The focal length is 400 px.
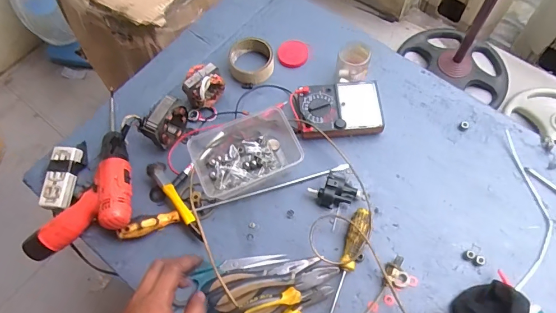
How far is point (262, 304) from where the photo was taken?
0.583 m

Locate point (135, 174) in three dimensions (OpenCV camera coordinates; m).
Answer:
(-0.248, 0.032, 0.702)

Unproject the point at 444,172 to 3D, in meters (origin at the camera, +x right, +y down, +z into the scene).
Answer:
(0.296, 0.028, 0.707)

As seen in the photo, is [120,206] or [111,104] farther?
[111,104]

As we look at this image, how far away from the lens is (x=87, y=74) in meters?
1.643

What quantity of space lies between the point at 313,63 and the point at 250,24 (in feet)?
0.529

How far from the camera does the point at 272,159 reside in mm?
701

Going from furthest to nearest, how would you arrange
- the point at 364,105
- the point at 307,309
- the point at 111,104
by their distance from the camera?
the point at 364,105
the point at 111,104
the point at 307,309

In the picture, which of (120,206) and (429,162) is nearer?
(120,206)

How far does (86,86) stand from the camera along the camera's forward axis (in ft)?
5.415

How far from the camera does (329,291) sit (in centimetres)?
61.8

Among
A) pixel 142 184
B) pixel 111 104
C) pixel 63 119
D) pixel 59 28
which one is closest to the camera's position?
pixel 142 184

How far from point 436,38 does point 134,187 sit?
1760 mm

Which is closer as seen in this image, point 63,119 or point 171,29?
point 171,29

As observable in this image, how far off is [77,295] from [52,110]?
2.438ft

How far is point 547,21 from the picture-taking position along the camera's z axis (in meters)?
1.847

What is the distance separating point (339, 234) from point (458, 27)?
1.690 metres

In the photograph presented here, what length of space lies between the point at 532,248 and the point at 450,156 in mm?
196

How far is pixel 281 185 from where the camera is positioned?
69.4 cm

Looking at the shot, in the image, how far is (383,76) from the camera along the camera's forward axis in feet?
2.542

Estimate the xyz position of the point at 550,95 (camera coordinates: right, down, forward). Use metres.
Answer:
(1.165, -0.260, 1.700)

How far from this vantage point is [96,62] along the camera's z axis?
3.541 ft

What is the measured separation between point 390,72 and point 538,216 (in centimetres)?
36.1
